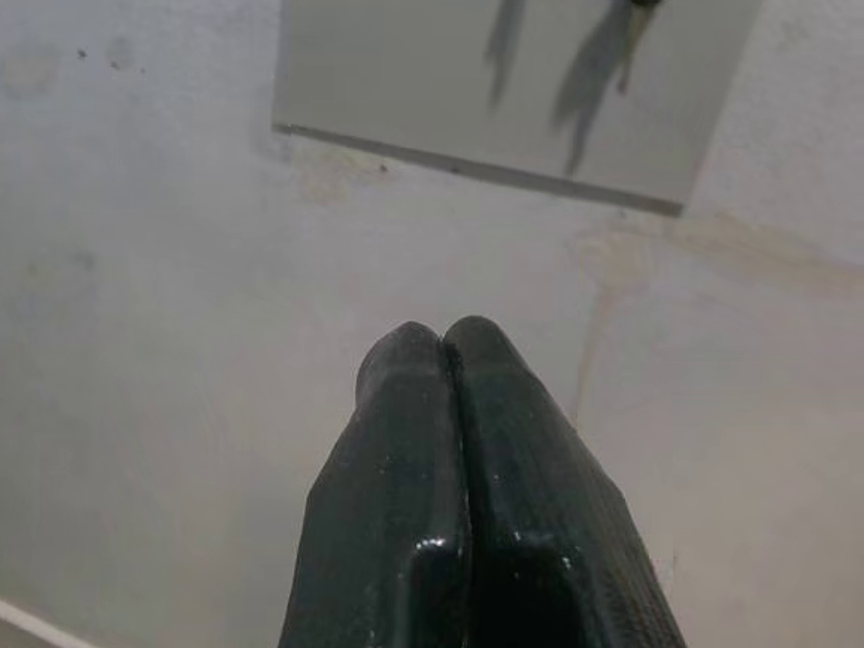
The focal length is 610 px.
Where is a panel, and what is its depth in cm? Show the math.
Pixel: (418, 67)
Endpoints: (275, 88), (728, 88)
Span in pixels = 728 − 275 = 453 px
Actual span ≈ 30.5 cm
Distance = focal length × actual span / span in pixels = 610 × 30.5 / 453 = 41.1 cm
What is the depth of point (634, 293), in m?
0.418
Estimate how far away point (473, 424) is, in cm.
6.9
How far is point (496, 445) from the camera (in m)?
0.065
